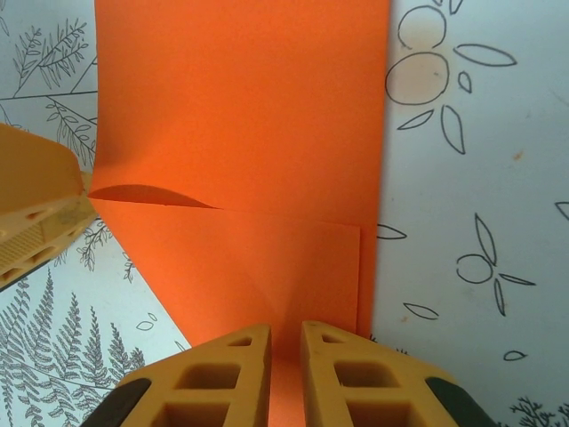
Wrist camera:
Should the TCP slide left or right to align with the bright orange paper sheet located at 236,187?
I'm going with left.

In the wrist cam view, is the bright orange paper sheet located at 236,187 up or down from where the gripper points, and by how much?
You need 3.5cm up.

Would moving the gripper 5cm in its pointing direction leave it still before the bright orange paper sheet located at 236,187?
no

